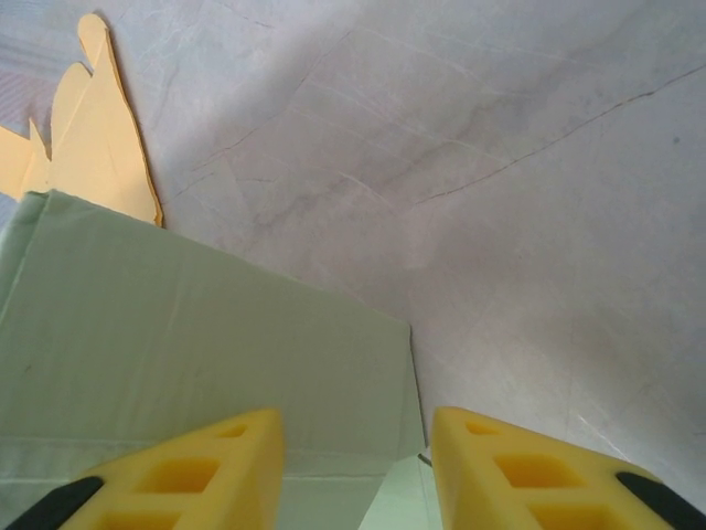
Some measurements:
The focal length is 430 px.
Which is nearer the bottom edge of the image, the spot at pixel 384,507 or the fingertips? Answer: The spot at pixel 384,507.
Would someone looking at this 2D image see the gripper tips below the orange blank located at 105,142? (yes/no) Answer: Yes.
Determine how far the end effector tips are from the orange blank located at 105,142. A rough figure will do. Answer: About 28 centimeters.
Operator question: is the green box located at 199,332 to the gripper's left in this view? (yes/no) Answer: Yes.
